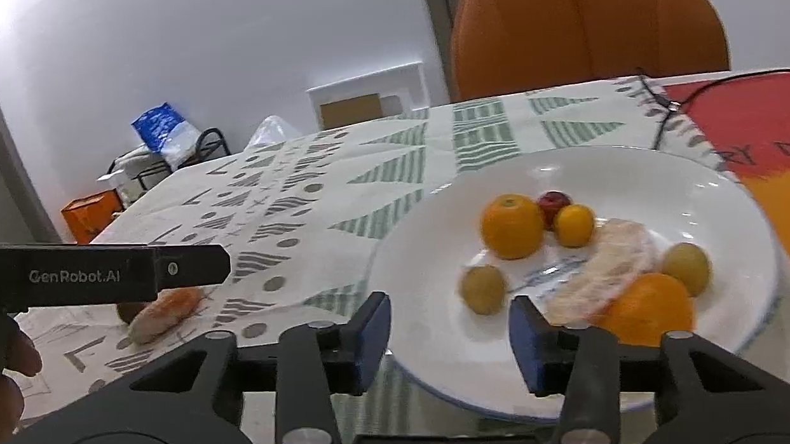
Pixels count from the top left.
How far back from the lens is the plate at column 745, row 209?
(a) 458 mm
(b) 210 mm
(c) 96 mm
b
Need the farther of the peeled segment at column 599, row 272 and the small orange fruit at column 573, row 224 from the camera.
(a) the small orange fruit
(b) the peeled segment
a
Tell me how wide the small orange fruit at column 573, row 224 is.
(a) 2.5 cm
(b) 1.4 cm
a
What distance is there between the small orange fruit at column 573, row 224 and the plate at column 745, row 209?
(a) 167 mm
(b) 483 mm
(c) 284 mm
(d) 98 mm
d
